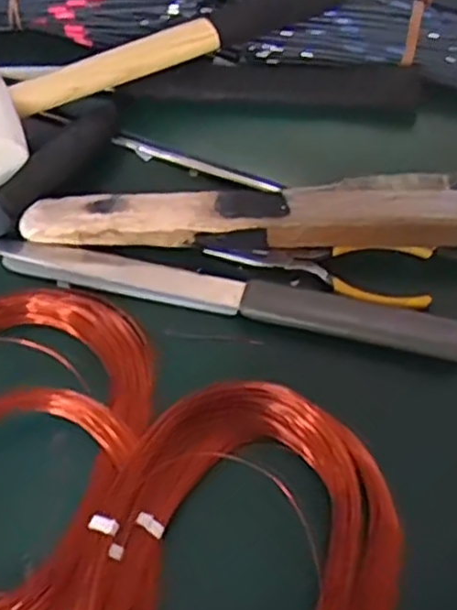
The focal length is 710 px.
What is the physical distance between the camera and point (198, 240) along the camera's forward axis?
38.8 centimetres

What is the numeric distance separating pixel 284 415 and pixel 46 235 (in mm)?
163

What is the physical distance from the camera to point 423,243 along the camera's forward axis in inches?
15.21

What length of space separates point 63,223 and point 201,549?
0.600 ft

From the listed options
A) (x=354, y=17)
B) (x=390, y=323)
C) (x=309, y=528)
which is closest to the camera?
(x=309, y=528)

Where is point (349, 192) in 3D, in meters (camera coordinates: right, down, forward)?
(0.068, -0.063, 0.394)

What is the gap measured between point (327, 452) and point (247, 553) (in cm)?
5.7

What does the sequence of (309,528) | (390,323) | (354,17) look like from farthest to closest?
(354,17) > (390,323) > (309,528)

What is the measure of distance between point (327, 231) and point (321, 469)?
0.410ft

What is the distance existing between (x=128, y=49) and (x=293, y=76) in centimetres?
10.6

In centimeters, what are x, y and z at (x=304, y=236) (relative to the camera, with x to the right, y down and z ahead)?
(4.1, -3.7, 37.8)

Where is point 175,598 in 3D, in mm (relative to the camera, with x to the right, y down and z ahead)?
(-23, 127, 312)

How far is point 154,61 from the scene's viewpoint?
43.4 cm

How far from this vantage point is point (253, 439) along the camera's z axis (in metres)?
0.330

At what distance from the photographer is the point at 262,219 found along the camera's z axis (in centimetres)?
37.8

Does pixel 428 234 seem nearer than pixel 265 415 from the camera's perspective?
No

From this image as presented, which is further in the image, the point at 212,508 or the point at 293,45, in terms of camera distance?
the point at 293,45

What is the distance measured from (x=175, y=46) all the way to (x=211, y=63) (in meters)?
0.031

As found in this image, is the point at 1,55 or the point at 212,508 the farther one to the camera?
the point at 1,55

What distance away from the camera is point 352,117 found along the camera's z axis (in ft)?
1.487

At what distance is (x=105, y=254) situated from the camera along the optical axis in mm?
390

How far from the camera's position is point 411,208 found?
37.9 centimetres

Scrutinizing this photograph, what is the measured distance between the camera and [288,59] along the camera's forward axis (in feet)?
1.507
